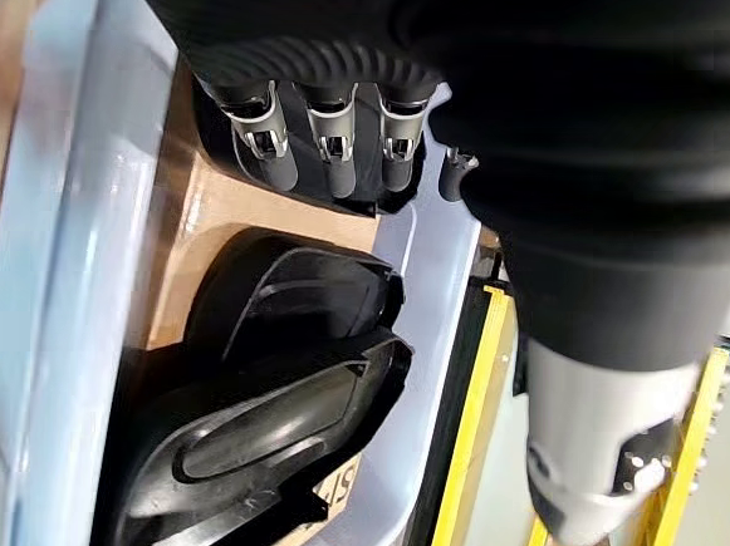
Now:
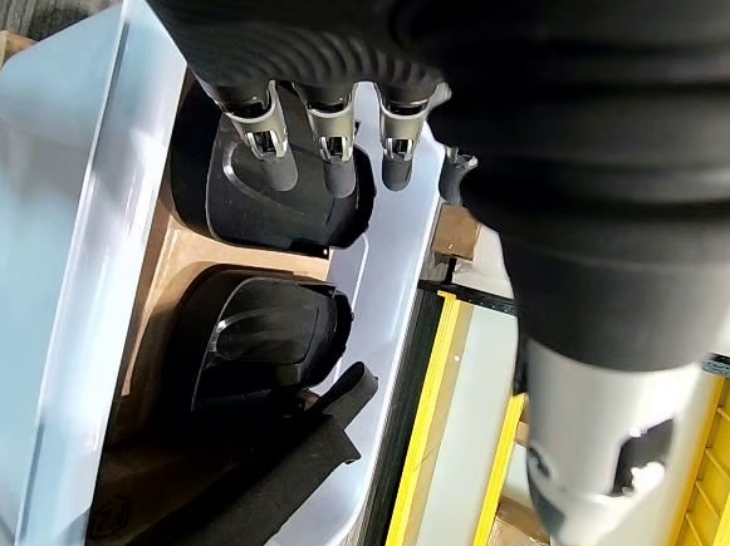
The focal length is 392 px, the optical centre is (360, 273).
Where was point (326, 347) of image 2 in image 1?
[372, 328]
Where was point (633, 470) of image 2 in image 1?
on the gripper
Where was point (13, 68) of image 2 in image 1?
[40, 17]
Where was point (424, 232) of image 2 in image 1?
hidden
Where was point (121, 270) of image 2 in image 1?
[129, 190]
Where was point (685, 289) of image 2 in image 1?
on the gripper
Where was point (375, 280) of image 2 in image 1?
[425, 256]
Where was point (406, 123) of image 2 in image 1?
on the gripper
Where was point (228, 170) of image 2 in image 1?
hidden
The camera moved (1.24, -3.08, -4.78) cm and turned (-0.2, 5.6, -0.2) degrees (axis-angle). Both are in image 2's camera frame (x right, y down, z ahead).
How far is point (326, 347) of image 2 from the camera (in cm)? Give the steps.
Same point in image 1: (372, 328)
Lens distortion: small
Without the rotation = (372, 328) rotated by (0.2, -5.6, 0.2) degrees = (333, 327)
Parallax in y = 327 - 347 = -20 px
Pixels from centre = 327 - 273 = 54 px
Depth = (focal length × move down - pixels from centre × move ahead) / parallax = (392 × (-3.08) - 54 × (-4.78)) / (-20) = (-1207.36 - (-258.12)) / (-20) = -949.24 / (-20) = 47.5 cm
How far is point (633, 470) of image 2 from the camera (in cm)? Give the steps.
Same point in image 1: it moves with the camera, so can't triangulate
Estimated depth ≈ 6.3 cm
